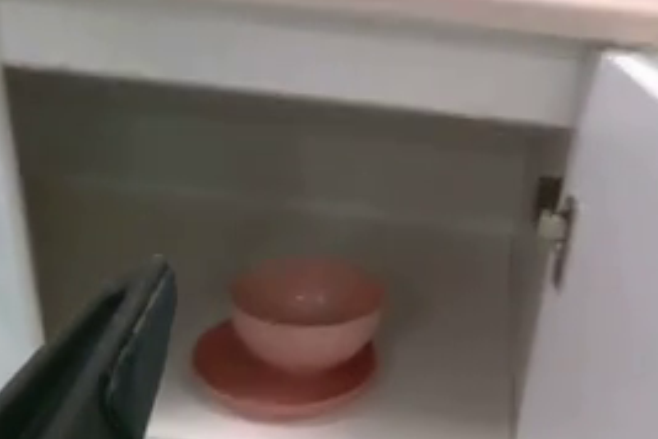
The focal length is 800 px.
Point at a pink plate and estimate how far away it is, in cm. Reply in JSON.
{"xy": [267, 393], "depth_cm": 65.8}
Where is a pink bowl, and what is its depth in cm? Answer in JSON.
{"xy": [304, 289], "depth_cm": 77.0}
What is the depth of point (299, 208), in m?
0.976
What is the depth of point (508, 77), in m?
0.460
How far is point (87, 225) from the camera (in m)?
0.898
